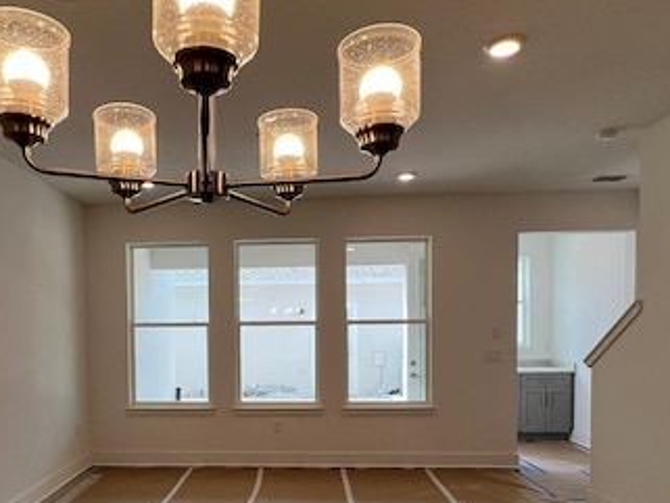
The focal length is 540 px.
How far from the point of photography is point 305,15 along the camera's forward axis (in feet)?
7.51

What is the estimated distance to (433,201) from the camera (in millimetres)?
5490

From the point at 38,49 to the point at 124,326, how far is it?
13.8 feet

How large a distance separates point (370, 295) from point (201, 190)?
157 inches

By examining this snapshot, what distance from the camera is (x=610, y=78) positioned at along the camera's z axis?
3.09 metres

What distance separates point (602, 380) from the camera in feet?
13.4

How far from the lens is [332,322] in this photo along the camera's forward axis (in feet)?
17.3

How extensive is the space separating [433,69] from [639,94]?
1255 mm

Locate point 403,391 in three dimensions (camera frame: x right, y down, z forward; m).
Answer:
(0.66, 1.41, 5.37)

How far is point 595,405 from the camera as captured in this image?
4.15 meters

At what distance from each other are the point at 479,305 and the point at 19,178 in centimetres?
410

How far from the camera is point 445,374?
17.3 feet

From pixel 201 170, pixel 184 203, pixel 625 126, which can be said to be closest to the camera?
pixel 201 170

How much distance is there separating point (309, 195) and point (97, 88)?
269cm

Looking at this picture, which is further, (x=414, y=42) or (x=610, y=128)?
(x=610, y=128)

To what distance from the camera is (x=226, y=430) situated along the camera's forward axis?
5037mm

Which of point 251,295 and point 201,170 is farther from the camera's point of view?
point 251,295

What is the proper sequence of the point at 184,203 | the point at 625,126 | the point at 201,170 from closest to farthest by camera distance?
the point at 201,170 < the point at 625,126 < the point at 184,203

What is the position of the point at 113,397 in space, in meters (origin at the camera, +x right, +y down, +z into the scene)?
(-2.20, 1.45, 4.99)

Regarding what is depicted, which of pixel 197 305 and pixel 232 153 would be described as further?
pixel 197 305

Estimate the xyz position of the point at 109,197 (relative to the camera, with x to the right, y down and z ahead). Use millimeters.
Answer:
(-2083, -474, 4911)

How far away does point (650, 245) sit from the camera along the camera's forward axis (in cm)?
375

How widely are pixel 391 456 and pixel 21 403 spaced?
10.9 feet
